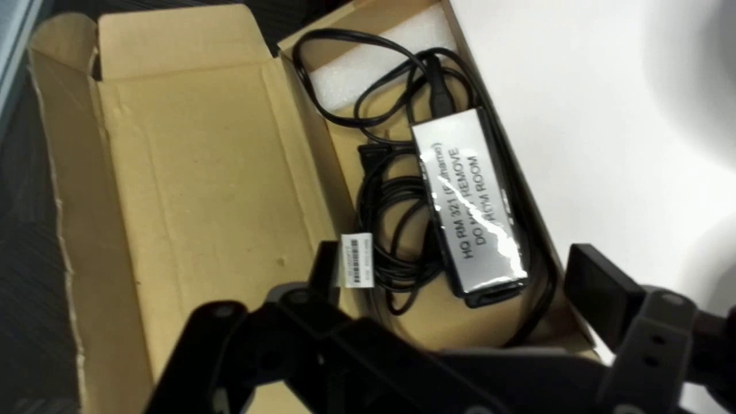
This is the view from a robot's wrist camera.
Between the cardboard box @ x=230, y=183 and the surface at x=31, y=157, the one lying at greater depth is the surface at x=31, y=157.
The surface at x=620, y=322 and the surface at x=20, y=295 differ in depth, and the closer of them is the surface at x=620, y=322.
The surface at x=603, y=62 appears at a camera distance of 0.271 m.
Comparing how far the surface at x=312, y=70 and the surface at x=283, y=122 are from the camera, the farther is the surface at x=312, y=70.
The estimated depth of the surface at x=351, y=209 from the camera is 0.316 m.
